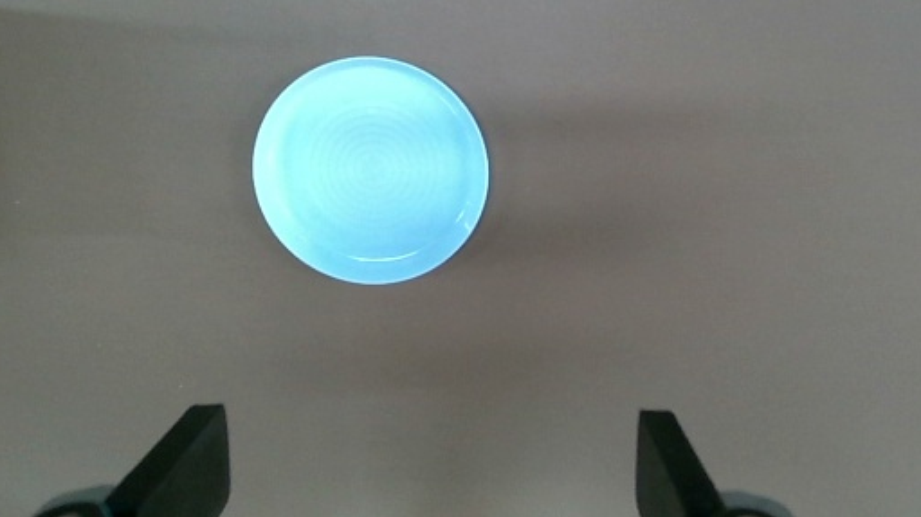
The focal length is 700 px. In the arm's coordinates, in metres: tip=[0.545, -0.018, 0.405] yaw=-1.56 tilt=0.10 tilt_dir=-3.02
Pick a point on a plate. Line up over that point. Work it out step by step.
Plate: at (370, 161)
Where the gripper would land: (460, 139)
Offset right in the image ≈ -0.073 m
Offset up in the image ≈ -0.017 m
Image right, in the arm's axes = (cos(yaw), sin(yaw)) = (cos(-1.56), sin(-1.56)) = (0.011, -1.000)
Image up, in the arm's axes = (-sin(yaw), cos(yaw)) = (1.000, 0.011)
Move = offset right × image right + offset up × image up = -0.073 × (0.011, -1.000) + (-0.017) × (1.000, 0.011) = (-0.018, 0.073) m
Target = tip + move = (0.545, -0.018) + (-0.018, 0.073) = (0.527, 0.055) m
Length of the move = √((-0.018)² + 0.073²) = 0.075 m
Lined up to begin with (within 0.02 m)? 0.075 ≥ 0.02, so no
